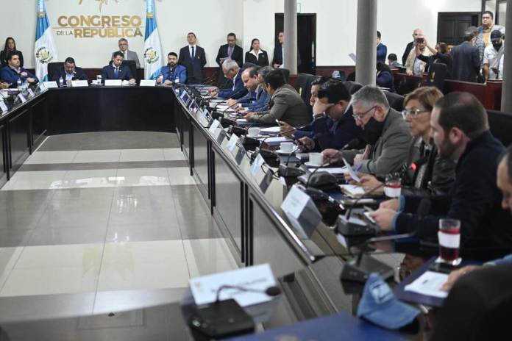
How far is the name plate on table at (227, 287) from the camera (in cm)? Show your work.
Endpoints: (192, 297), (276, 281)
Real size ≈ 19.6 cm
Apparent size = sqrt((276 - 192)^2 + (297 - 281)^2) = 86 px
Focal length ≈ 710 px
Depth = focal length * real size / apparent size = 710 * 19.6 / 86 = 161.8 cm
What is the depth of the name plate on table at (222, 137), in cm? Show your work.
Endpoints: (226, 131), (217, 141)
Real size ≈ 9.8 cm
Apparent size = sqrt((226 - 217)^2 + (141 - 131)^2) = 13 px
Depth = focal length * real size / apparent size = 710 * 9.8 / 13 = 535.2 cm
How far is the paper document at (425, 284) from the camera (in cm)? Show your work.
Endpoints: (404, 287), (447, 294)
Real size ≈ 11.8 cm
Apparent size = sqrt((447 - 404)^2 + (294 - 287)^2) = 44 px
Depth = focal length * real size / apparent size = 710 * 11.8 / 44 = 190.4 cm
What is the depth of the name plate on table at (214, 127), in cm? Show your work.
Endpoints: (219, 121), (211, 134)
Real size ≈ 11.6 cm
Apparent size = sqrt((219 - 211)^2 + (134 - 121)^2) = 15 px
Depth = focal length * real size / apparent size = 710 * 11.6 / 15 = 549.1 cm
